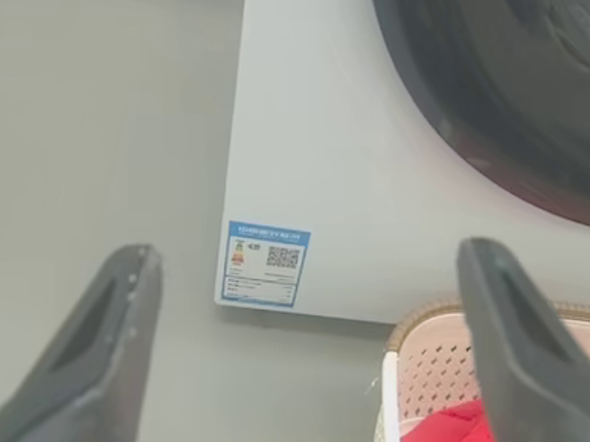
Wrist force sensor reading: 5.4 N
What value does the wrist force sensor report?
The wrist force sensor reports 5.4 N.
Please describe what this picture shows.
The picture shows the jaws of a gripper in front of a white appliance with a dark round door and a blue and white label, beside a pink perforated basket holding something red.
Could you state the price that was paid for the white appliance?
The price paid for the appliance cannot be determined from the photo.
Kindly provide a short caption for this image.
A gripper faces a labelled white appliance and a pink basket.
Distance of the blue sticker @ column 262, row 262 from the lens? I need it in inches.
26.2
